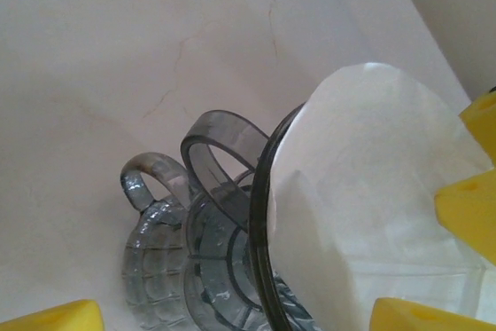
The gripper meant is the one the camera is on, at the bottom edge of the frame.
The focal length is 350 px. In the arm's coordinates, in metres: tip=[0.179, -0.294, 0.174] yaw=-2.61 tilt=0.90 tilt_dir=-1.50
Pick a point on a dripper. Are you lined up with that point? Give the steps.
Dripper: pixel (259, 240)
Where the gripper would land, going straight down: (236, 316)
Offset right in the image ≈ 0.000 m
Offset up in the image ≈ 0.018 m
Image right, in the arm's axes = (cos(yaw), sin(yaw)) = (cos(-2.61), sin(-2.61)) = (-0.862, -0.507)
Image up, in the arm's axes = (-sin(yaw), cos(yaw)) = (0.507, -0.862)
Move = offset right · image right + offset up · image up = 0.000 · (-0.862, -0.507) + 0.018 · (0.507, -0.862) = (0.009, -0.016) m
Target = tip + move = (0.179, -0.294) + (0.009, -0.016) = (0.188, -0.310) m
Distance to move = √(0.009² + (-0.016)²) = 0.018 m
Lined up (within 0.02 m)? 0.018 < 0.02, so yes
